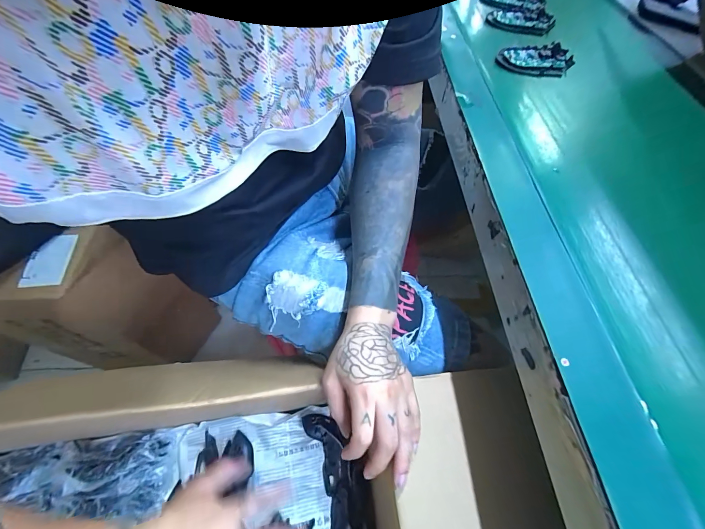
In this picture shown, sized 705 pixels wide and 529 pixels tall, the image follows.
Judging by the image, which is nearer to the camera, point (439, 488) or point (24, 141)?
point (24, 141)

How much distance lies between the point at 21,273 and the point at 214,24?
0.584m

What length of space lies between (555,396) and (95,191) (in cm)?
34.1

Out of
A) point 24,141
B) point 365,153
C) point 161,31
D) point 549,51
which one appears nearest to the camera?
point 24,141

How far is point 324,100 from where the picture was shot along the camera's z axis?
0.266m

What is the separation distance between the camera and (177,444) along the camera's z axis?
43.0cm

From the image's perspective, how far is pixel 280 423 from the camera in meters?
0.452

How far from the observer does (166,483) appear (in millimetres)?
403

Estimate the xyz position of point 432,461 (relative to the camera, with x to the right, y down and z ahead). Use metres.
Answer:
(0.093, 0.229, 0.360)

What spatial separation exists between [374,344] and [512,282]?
0.479 feet

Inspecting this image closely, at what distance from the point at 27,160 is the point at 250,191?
19.8cm

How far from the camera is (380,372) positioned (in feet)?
1.003

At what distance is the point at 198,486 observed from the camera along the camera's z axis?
0.347 meters

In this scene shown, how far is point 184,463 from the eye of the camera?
42.5 cm

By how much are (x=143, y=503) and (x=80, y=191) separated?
1.325 feet

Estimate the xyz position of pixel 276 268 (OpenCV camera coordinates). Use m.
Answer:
(-0.093, 0.005, 0.379)

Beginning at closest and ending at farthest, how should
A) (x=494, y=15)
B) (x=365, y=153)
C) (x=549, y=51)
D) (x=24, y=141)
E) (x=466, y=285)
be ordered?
(x=24, y=141) → (x=365, y=153) → (x=549, y=51) → (x=494, y=15) → (x=466, y=285)

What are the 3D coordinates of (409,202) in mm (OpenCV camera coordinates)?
(66, -73, 362)

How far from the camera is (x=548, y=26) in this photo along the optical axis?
1.728 ft

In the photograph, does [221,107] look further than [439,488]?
No

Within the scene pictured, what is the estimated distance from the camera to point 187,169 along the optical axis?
0.228m

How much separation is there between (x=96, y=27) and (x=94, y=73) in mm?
20
